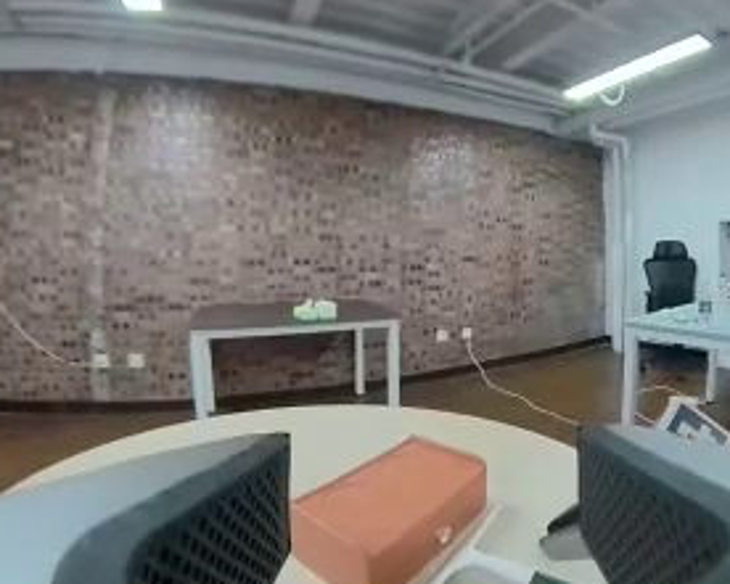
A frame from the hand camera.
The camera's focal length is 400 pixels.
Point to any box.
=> (384, 511)
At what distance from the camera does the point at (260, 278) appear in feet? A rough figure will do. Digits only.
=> 10
